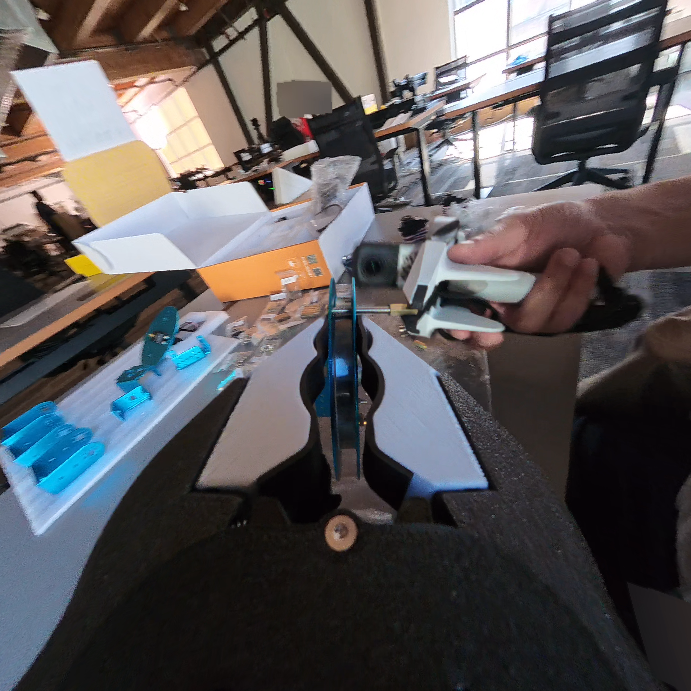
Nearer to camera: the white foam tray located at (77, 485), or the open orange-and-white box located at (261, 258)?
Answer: white foam tray
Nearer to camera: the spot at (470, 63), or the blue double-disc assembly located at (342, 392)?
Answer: blue double-disc assembly located at (342, 392)
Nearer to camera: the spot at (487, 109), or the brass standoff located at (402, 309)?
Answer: brass standoff located at (402, 309)
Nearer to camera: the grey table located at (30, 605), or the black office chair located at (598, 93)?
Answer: grey table
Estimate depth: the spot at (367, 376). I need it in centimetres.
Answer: 11
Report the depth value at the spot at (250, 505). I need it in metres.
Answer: 0.06
